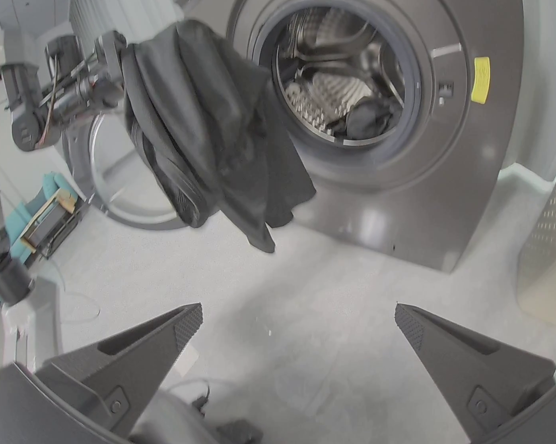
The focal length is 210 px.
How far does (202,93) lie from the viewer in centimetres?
19.3

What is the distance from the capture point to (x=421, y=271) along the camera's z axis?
0.484 meters

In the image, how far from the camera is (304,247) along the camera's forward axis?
69.6cm

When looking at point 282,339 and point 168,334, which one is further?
point 282,339

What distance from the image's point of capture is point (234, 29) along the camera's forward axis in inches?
11.65

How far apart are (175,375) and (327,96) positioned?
3.269 ft

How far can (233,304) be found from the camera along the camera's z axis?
2.096 feet

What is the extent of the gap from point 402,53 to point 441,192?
236mm

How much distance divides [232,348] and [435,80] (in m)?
0.728

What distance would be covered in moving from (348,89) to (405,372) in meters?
0.760

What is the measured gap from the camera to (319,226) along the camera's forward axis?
645 mm

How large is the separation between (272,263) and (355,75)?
0.642 metres

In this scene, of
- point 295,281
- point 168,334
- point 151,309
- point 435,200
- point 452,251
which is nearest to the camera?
point 168,334

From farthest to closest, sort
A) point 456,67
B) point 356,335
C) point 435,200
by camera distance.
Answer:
1. point 356,335
2. point 435,200
3. point 456,67

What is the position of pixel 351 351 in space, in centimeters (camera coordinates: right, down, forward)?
(16.7, 31.1, 43.2)

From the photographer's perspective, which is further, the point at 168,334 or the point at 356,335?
the point at 356,335

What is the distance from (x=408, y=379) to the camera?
0.339m

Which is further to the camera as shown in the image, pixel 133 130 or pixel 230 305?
pixel 230 305

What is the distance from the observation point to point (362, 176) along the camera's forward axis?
0.393 meters

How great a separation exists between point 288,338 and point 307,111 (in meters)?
0.664

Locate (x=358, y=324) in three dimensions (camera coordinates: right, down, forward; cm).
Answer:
(19.5, 26.0, 46.8)

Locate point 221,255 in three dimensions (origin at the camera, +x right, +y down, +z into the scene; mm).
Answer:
(-224, 132, 808)

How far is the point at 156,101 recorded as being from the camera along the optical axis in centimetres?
17.3
